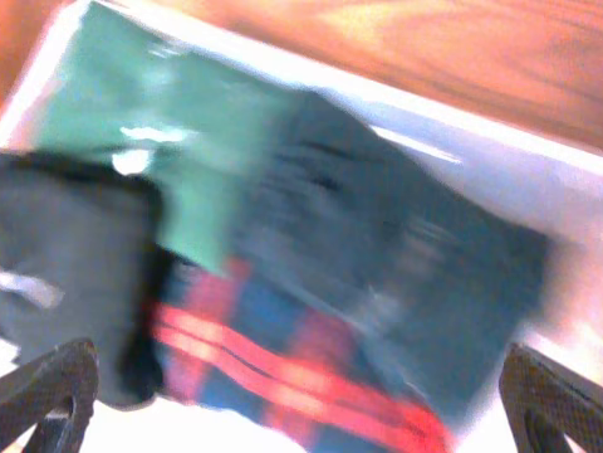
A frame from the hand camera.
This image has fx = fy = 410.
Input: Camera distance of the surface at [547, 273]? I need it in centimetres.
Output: Close to 24.0 cm.
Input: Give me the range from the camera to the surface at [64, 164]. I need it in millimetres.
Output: It's 244 mm away.
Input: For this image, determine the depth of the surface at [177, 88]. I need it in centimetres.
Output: It's roughly 24.7 cm from the lens.
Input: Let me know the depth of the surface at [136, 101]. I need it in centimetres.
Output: I'd estimate 24.8 cm.
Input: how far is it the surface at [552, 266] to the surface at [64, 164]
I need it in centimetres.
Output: Somewhere around 30.0 cm.
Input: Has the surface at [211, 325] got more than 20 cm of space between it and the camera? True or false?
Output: true
